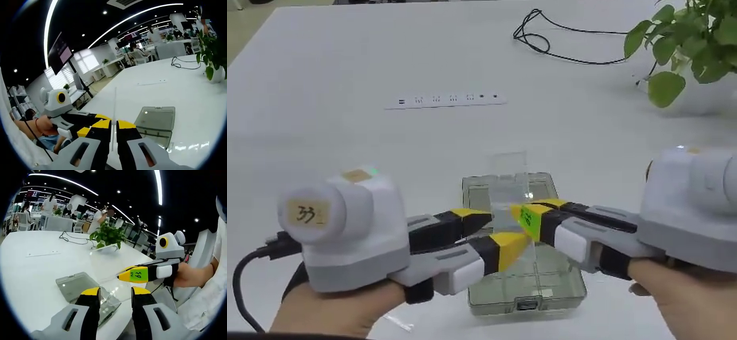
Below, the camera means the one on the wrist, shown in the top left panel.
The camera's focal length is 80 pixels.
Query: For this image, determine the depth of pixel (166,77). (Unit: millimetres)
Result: Its depth is about 480 mm.
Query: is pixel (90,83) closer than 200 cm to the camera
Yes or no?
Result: no
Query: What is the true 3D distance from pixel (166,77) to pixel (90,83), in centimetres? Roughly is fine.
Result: Best guess: 523 cm.
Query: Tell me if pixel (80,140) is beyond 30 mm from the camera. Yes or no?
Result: yes
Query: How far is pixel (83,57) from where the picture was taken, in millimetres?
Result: The camera is 5031 mm from pixel (83,57).
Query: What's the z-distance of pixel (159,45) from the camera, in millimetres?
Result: Estimated at 822 mm.
